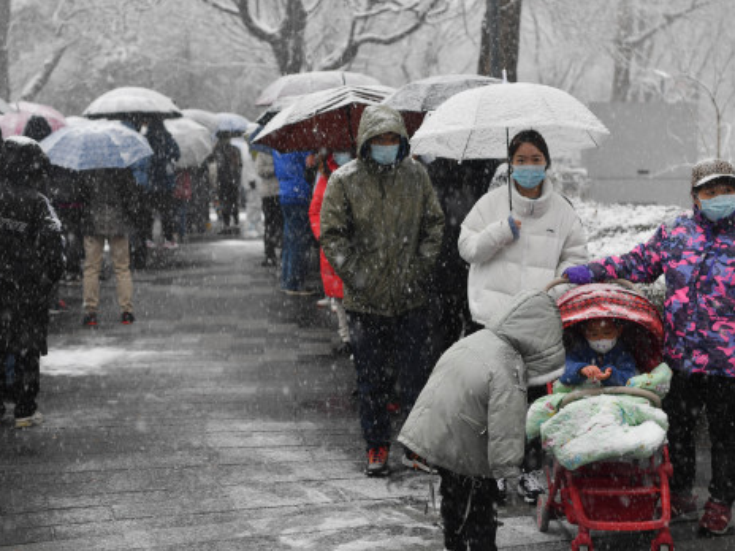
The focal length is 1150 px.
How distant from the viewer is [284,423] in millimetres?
8186

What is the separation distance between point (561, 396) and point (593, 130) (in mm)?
1741

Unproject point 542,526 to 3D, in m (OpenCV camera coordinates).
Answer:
(0.88, 1.26, 5.75)

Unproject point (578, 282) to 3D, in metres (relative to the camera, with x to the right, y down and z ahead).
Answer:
(1.07, 0.04, 5.80)

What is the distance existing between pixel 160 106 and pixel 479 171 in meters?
9.76

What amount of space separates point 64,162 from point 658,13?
78.4 feet

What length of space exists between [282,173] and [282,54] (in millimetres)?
11814

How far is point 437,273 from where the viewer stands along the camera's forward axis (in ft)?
24.8

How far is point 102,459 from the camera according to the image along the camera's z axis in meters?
7.16

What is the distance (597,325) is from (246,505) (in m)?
2.13

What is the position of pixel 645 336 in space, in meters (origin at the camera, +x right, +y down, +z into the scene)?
(1.44, 0.32, 5.92)

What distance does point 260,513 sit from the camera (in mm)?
6094

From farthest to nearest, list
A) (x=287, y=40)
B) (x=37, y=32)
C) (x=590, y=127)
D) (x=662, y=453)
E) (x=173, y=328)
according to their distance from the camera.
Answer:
(x=37, y=32), (x=287, y=40), (x=173, y=328), (x=590, y=127), (x=662, y=453)

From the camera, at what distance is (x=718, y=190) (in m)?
5.58

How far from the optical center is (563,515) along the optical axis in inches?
226

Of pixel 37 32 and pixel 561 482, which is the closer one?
pixel 561 482

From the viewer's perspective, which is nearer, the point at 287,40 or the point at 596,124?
the point at 596,124

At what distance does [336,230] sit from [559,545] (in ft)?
7.32

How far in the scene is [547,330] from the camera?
497 cm

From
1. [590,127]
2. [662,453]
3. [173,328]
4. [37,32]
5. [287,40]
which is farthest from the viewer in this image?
[37,32]

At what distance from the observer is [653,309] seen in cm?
573

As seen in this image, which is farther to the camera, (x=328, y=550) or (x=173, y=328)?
(x=173, y=328)

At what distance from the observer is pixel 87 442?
7.59 m
